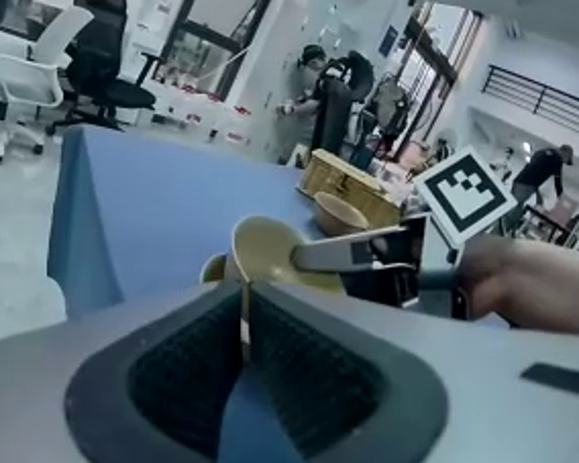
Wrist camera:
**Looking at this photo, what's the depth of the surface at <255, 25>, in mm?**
3005

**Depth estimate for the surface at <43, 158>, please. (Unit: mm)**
1461

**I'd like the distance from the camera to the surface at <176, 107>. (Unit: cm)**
269.7

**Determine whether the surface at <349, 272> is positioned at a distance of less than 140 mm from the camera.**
no

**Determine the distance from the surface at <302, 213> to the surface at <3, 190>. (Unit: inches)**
57.3

